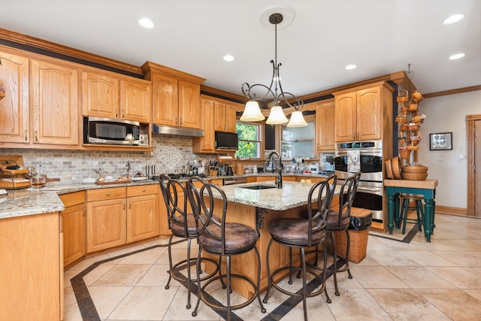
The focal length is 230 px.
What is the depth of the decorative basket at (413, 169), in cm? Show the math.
Endpoints: (402, 168), (428, 168)
True size ~ 39.3 cm
Size in the image = 428 - 402 = 26 px
Depth = focal length * true size / size in the image = 230 * 39.3 / 26 = 347.7 cm
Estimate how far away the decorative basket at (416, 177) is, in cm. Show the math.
Endpoints: (402, 176), (427, 176)
True size ~ 36.9 cm
Size in the image = 427 - 402 = 25 px
Depth = focal length * true size / size in the image = 230 * 36.9 / 25 = 339.5 cm
